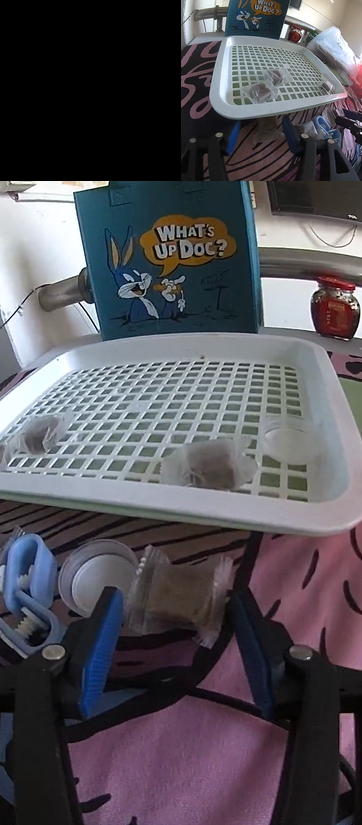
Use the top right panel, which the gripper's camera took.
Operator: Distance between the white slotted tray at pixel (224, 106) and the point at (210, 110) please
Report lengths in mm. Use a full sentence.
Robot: The point at (210, 110) lies at a distance from the white slotted tray at pixel (224, 106) of about 45 mm.
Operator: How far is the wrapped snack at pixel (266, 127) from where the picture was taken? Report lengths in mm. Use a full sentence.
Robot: Measured from the camera, the wrapped snack at pixel (266, 127) is 124 mm away.
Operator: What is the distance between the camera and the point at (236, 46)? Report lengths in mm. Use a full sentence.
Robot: From the lens, the point at (236, 46) is about 239 mm away.
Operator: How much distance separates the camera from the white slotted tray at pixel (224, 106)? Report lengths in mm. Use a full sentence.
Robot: Along the camera's viewing axis, the white slotted tray at pixel (224, 106) is 89 mm out.
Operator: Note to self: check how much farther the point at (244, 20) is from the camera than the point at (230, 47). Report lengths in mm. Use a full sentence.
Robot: The depth of the point at (244, 20) exceeds that of the point at (230, 47) by 74 mm.
